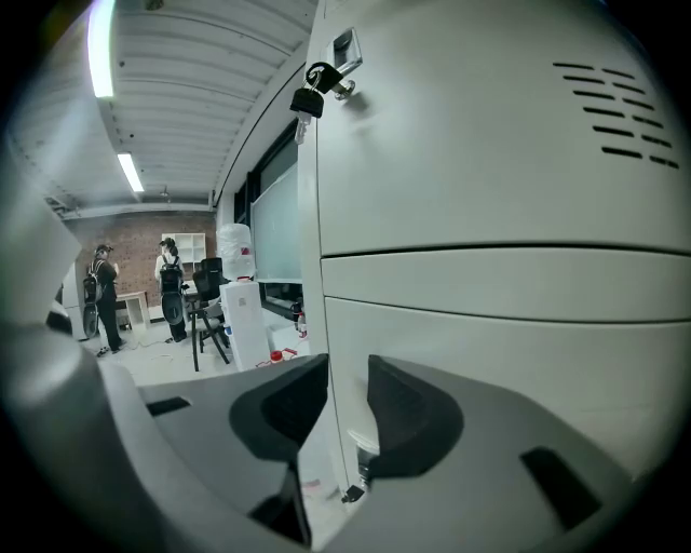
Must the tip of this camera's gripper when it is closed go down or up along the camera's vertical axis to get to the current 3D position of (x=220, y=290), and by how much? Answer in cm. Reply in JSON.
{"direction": "down", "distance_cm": 5.5}

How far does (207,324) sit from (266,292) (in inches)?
45.86

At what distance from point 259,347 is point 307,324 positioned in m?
1.428

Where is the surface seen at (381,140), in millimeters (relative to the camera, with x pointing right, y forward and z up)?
(20, 82, 84)

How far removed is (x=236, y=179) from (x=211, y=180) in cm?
88.7

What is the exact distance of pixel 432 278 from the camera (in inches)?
3.00

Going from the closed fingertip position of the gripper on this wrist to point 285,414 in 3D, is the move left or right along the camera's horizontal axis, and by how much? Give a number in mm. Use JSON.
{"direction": "left", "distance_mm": 24}

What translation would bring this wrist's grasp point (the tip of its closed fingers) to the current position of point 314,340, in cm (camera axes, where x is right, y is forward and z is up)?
(-2.5, 4.3, -0.7)

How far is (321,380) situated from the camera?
0.097 meters

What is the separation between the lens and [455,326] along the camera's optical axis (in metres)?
0.071

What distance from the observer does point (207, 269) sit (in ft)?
5.512

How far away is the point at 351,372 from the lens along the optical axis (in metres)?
0.122

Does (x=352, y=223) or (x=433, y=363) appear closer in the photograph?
(x=433, y=363)

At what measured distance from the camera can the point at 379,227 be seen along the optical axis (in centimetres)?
9.2

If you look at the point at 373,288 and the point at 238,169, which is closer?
the point at 373,288

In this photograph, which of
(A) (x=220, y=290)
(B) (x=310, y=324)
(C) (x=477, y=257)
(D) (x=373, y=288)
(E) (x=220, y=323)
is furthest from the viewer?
(E) (x=220, y=323)

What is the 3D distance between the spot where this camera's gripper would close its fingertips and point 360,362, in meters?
0.021

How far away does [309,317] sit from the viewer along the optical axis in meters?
0.150

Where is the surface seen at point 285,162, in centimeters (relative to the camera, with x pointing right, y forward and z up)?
(-74.7, 164.8, 137.4)

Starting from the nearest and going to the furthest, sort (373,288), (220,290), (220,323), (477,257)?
(477,257) → (373,288) → (220,290) → (220,323)

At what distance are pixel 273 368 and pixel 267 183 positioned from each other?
2686 mm

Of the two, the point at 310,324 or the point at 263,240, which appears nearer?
the point at 310,324

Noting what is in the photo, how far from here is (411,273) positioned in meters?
0.083

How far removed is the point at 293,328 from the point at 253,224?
6.340 feet

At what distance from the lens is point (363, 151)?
3.60 inches

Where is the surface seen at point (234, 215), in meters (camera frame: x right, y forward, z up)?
(-2.438, 2.988, 1.339)

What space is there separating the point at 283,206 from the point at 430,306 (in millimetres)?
1907
